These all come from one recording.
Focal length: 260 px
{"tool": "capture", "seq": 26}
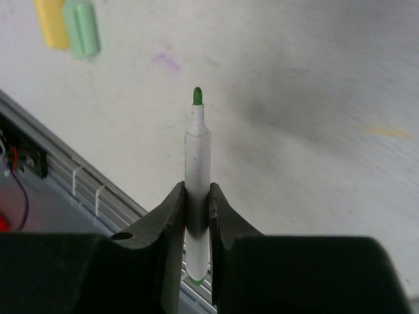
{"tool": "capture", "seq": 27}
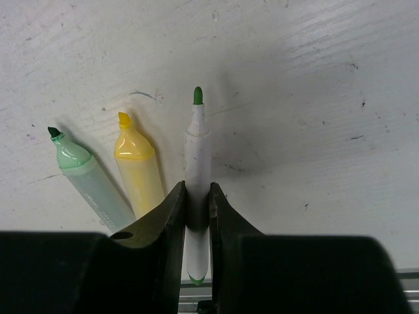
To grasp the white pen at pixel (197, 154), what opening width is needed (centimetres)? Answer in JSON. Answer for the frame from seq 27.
{"estimate_cm": 1.2}
